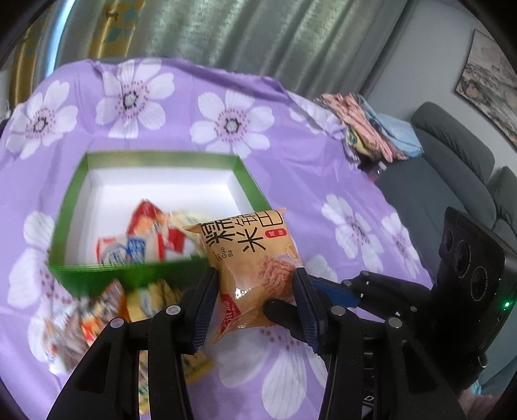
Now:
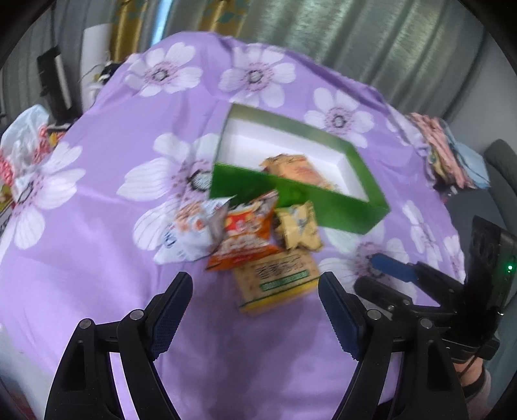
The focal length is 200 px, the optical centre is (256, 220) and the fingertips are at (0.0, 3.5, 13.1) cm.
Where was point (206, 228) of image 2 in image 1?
[58, 354]
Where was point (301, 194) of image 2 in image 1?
[154, 269]
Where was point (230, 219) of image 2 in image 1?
[83, 328]
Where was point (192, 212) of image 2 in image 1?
[47, 331]
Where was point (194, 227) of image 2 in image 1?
[50, 352]
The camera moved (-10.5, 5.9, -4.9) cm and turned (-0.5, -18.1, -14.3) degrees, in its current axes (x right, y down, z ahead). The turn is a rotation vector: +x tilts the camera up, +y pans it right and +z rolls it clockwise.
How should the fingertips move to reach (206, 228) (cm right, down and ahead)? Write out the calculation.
In image 1: (58, 354)
Lens distortion: too large to triangulate
Estimated depth ≈ 16.4 cm
Right of the camera = (x - centre x) × depth / focal length = (206 - 256) × 16.4 / 200 = -4.1 cm
Down from the camera = (y - centre y) × depth / focal length = (228 - 220) × 16.4 / 200 = 0.7 cm
Offset = (right, down, depth) - fingertips = (-4.1, 0.7, 16.4) - (0.0, 3.5, 13.1) = (-4.1, -2.8, 3.3) cm
Would the fingertips close on that exact spot? no
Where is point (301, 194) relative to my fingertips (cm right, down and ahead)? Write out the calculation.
In image 1: (154, 269)
Lens distortion: too large to triangulate
Estimated depth ≈ 23.5 cm
Right of the camera ≈ 5.4 cm
Down from the camera ≈ -3.2 cm
Offset = (right, down, depth) - fingertips = (5.4, -3.2, 23.5) - (0.0, 3.5, 13.1) = (5.4, -6.7, 10.4) cm
Would the fingertips close on that exact spot? no
